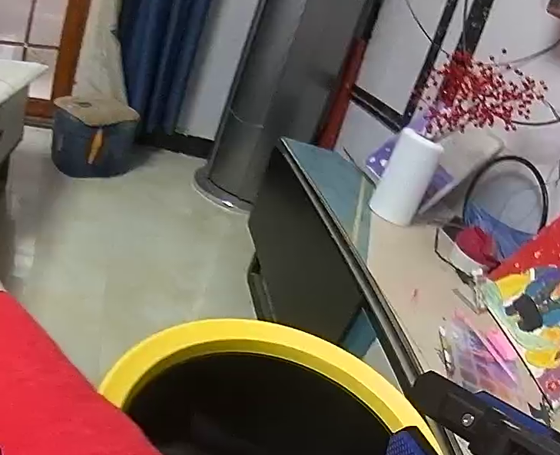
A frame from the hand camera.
The camera is separated from the spot at 264,305 by 122.8 centimeters.
Out of the spot at 259,214 and the spot at 446,204, closest to the camera is the spot at 446,204.
Checking the spot at 8,366 against the spot at 493,334, the one with less depth is the spot at 8,366.
The estimated depth of the spot at 539,325 from the camera is 72.2 centimeters.
From the lens, the spot at 548,34 is about 93.0 centimeters away.
The vector from the spot at 539,325 to the spot at 493,334 has a length of 13.2 centimeters.
Going straight from the spot at 548,34 to the spot at 264,305 covers 101.6 centimeters.
